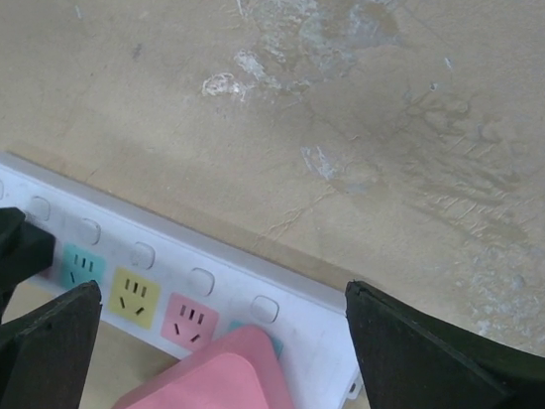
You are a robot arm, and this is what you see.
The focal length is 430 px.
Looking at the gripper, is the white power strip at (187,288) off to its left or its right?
left
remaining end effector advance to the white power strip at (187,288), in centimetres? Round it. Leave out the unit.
7
